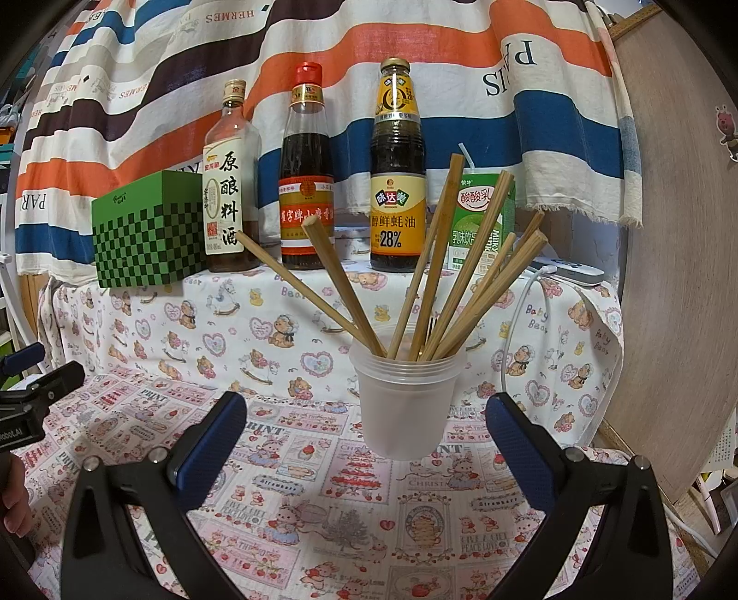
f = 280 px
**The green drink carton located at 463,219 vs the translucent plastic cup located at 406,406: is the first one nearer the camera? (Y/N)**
N

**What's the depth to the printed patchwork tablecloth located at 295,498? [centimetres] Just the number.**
17.8

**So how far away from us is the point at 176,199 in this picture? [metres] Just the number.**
0.254

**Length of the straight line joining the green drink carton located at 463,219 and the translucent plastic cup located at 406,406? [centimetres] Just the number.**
19.8

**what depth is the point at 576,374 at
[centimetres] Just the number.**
27.8

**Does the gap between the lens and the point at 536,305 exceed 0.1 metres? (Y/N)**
Y

